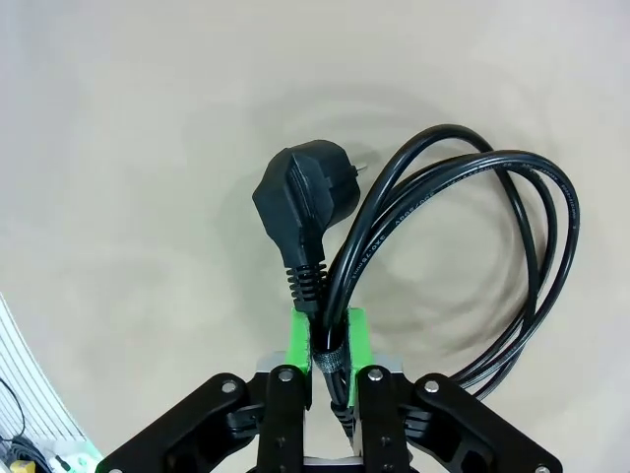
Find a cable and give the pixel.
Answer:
[457, 170]

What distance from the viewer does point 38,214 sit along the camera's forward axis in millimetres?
191

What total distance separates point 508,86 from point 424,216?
91 millimetres

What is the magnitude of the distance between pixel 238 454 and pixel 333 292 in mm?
195

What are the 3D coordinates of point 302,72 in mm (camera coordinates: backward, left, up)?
(-169, 7, 88)

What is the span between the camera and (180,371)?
219 millimetres

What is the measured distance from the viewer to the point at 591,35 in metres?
0.152

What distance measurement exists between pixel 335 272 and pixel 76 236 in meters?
0.176

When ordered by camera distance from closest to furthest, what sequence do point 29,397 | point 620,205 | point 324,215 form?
point 324,215
point 620,205
point 29,397

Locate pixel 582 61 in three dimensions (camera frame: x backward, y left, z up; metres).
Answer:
(-0.158, -0.168, 0.115)

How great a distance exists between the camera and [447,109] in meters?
0.172

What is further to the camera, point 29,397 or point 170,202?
point 29,397

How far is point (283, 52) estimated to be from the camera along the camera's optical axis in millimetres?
166

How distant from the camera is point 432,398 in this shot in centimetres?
9.4

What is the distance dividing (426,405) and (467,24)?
187 millimetres

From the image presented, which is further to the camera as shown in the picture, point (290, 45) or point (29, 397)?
point (29, 397)

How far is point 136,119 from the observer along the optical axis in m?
0.175

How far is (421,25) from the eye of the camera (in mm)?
160
